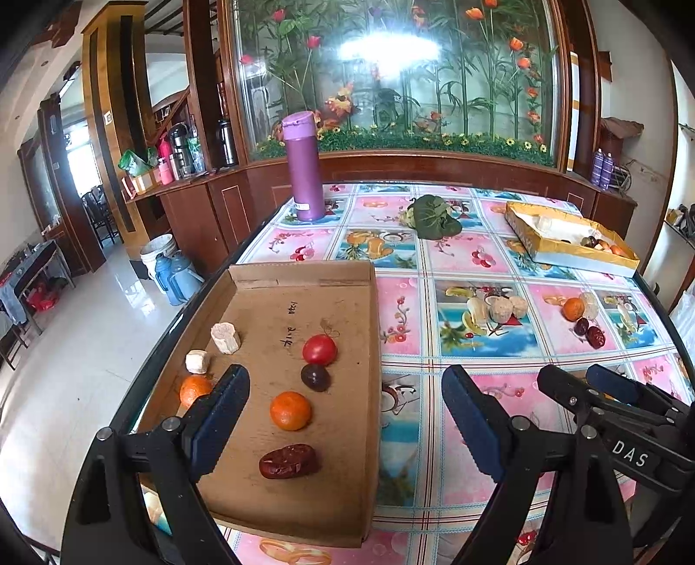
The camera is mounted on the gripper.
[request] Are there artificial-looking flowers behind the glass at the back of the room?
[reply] Yes, there are.
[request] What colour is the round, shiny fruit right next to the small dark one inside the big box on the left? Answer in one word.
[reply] Red
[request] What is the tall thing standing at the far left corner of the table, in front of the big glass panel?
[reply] It is a purple bottle with a lighter purple lid.
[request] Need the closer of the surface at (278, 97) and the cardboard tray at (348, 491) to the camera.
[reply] The cardboard tray at (348, 491)
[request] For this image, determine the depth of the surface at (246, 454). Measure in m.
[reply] 0.185 metres
